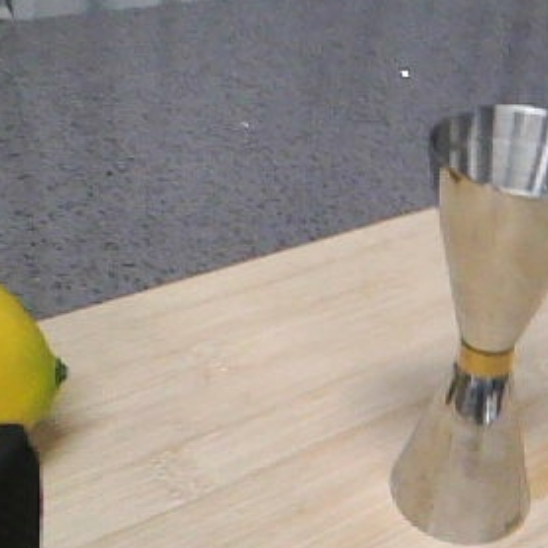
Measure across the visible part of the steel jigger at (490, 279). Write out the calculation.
True span ≈ 12.3 cm
Opposite edges: (421, 529), (538, 110)
Span in the image = √((538 - 421)² + (529 - 110)²) = 435 px
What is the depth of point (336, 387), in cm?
32.6
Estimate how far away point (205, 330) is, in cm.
34.6
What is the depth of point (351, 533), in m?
0.274
